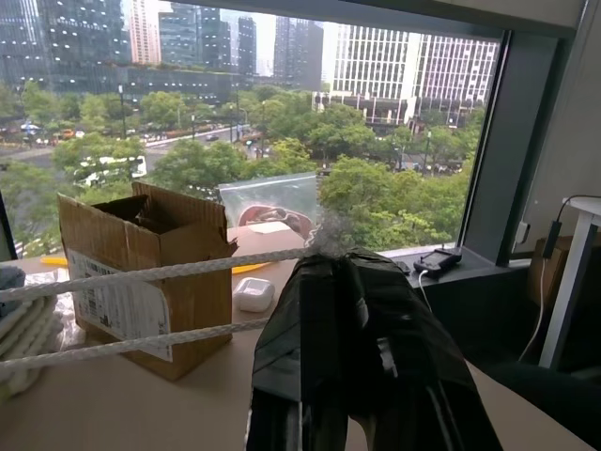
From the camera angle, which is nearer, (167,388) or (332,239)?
(332,239)

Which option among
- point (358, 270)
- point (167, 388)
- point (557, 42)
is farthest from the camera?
point (557, 42)

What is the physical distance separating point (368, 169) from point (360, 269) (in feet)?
3.317

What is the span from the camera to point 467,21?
0.883m

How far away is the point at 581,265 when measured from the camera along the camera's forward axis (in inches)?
41.28

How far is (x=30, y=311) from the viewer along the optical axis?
1.064ft

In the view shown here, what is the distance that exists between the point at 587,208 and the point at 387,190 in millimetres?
543

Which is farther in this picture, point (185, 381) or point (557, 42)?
point (557, 42)

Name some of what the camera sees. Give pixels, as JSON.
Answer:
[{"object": "cardboard box", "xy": [197, 303]}]

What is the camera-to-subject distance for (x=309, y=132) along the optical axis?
96.6 centimetres

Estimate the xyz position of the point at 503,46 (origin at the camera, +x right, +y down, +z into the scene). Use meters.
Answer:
(0.619, -0.535, 1.097)

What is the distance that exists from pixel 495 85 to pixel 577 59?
0.665 ft

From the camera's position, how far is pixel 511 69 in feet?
3.618

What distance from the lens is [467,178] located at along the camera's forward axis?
4.018ft

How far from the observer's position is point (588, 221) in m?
1.020

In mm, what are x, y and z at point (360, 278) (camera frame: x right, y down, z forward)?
(13, 11, 77)

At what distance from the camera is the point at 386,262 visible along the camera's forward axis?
3.43 inches

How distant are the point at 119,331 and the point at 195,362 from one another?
7.9cm
